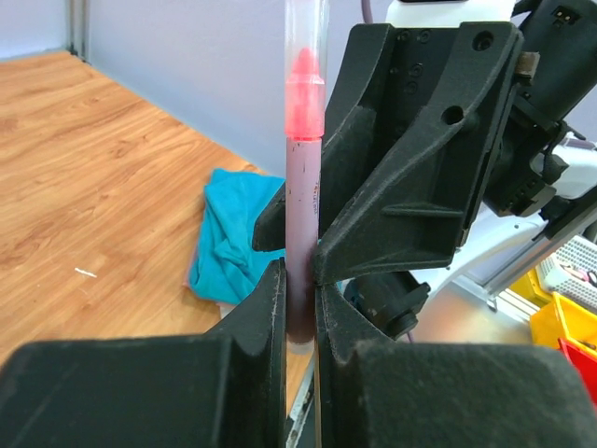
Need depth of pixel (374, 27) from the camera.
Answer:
From the lens, pixel (374, 27) is about 6.5 in away.
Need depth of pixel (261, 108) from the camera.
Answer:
From the lens, pixel (261, 108) is about 28.6 in away.
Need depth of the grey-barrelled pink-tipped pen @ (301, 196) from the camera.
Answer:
From the lens, the grey-barrelled pink-tipped pen @ (301, 196) is about 4.4 in away.
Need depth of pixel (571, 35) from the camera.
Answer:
From the lens, pixel (571, 35) is about 7.2 in away.
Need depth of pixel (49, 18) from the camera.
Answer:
From the lens, pixel (49, 18) is about 27.8 in away.
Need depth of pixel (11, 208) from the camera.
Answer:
From the lens, pixel (11, 208) is about 17.8 in away.
